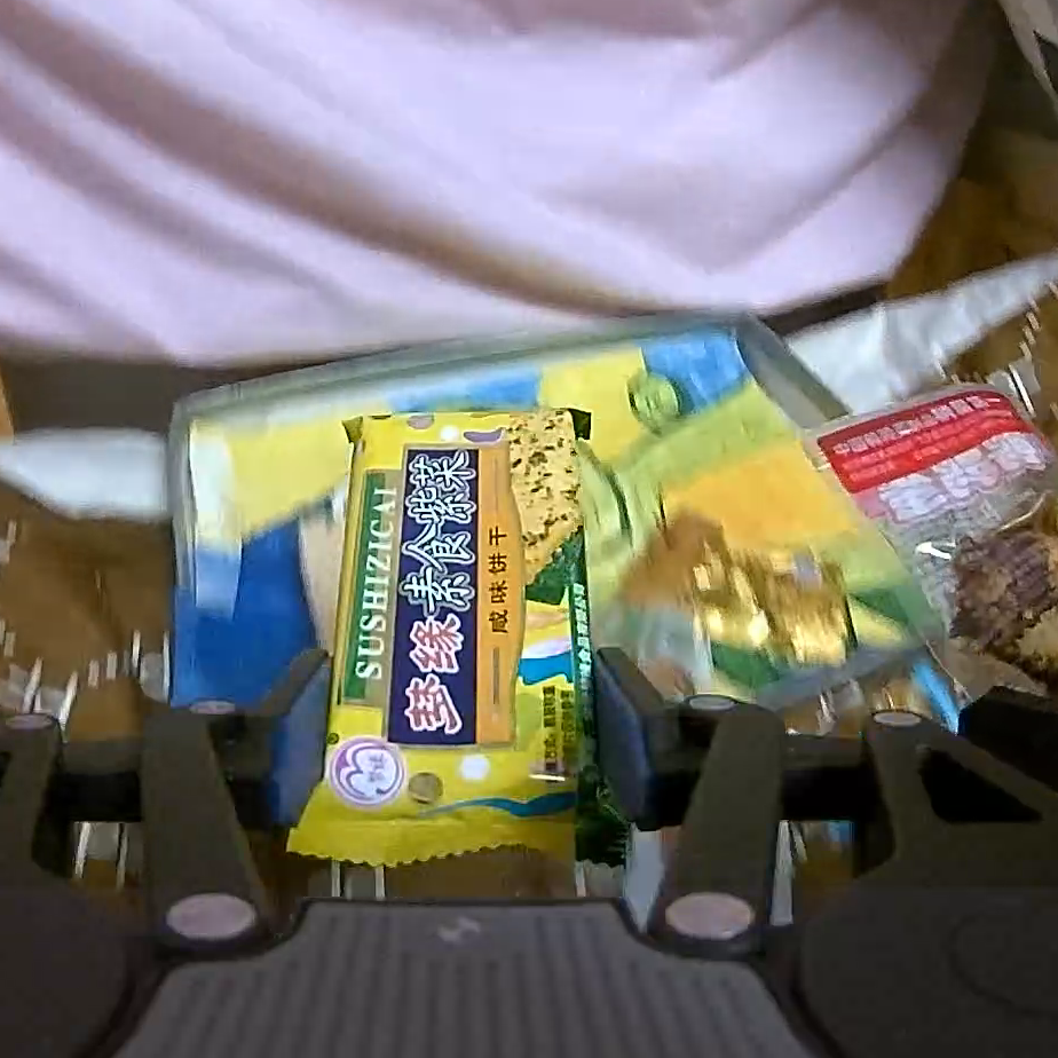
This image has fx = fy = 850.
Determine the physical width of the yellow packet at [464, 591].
0.047 meters.

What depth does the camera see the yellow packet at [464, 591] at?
0.163 meters.

